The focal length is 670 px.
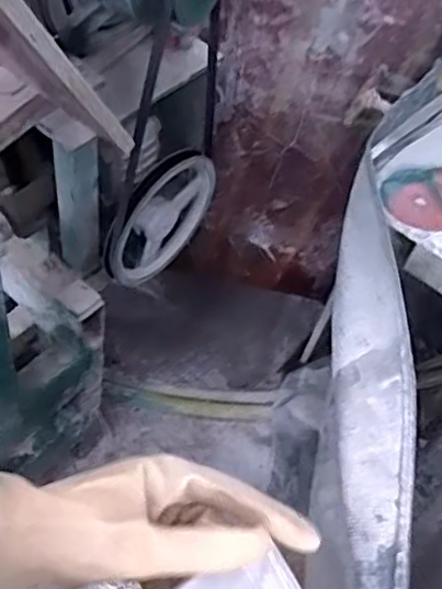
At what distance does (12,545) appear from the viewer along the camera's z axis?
30.1 centimetres

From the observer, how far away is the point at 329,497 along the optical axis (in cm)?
90.8

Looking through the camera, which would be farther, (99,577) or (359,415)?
(359,415)

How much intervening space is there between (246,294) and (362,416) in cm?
92.7

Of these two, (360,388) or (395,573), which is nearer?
(395,573)

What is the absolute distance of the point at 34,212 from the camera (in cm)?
90.3

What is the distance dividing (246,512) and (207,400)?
43.49 inches

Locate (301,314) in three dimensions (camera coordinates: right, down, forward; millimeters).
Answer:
(183, 49, 1601)

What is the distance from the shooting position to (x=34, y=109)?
0.77 meters

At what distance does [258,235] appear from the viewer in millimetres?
1492

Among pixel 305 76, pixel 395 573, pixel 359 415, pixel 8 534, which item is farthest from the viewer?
pixel 305 76

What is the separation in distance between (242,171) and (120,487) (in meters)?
1.07

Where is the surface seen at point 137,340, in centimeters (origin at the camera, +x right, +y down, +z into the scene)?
(-19.2, 10.6, 151.6)

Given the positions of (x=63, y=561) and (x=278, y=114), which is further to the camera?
(x=278, y=114)

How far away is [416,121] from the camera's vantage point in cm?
75.1

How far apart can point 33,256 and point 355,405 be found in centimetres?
51.9

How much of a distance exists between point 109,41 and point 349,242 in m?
0.38

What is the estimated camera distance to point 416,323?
1.57 metres

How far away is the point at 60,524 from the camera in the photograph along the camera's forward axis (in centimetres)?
30.8

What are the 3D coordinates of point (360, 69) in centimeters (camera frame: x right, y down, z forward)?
(21.8, -35.6, 112.5)

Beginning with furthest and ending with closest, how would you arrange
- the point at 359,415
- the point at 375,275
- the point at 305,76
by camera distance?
the point at 305,76 > the point at 375,275 > the point at 359,415

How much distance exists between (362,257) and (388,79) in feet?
1.42

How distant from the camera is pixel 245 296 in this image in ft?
5.37
